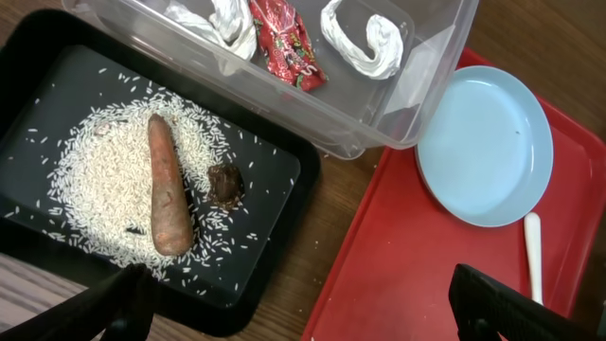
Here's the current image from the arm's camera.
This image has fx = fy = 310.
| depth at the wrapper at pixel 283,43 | 304 mm |
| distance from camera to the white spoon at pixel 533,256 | 364 mm |
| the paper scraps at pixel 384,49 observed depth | 314 mm |
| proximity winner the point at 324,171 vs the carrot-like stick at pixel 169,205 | the carrot-like stick at pixel 169,205 |
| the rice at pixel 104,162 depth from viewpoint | 277 mm |
